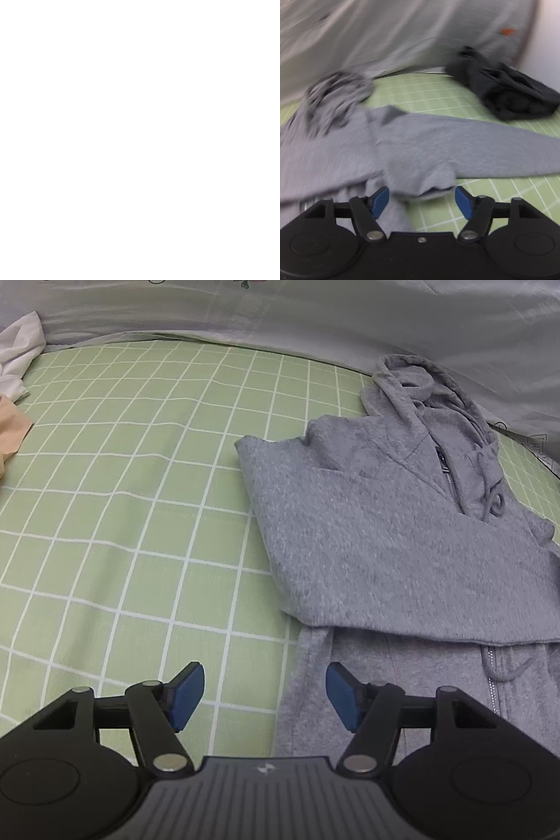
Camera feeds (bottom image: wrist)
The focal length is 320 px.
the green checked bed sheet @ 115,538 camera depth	21.8 centimeters.
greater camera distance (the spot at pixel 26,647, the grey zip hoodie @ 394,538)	The grey zip hoodie @ 394,538.
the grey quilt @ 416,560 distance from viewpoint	24.6 centimeters.
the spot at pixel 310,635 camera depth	18.8 centimeters.
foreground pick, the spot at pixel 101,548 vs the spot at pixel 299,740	The spot at pixel 299,740.
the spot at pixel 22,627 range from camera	17.0 centimeters.
